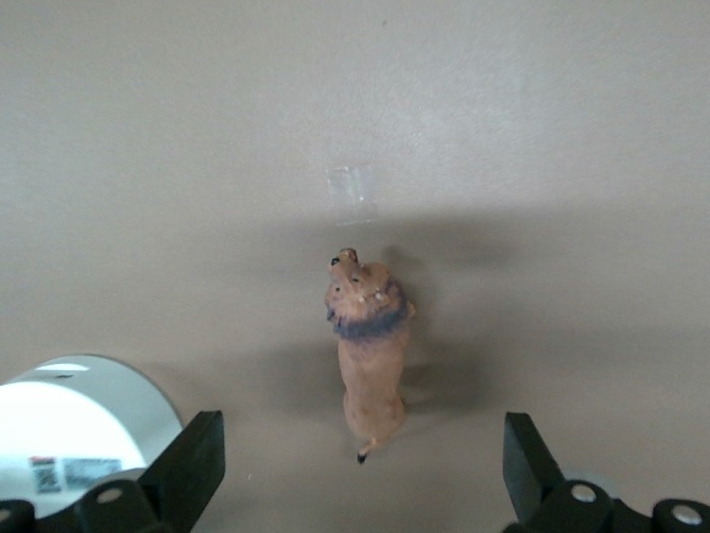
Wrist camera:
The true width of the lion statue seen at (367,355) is 0.032 meters.
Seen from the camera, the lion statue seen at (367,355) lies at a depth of 0.209 meters.
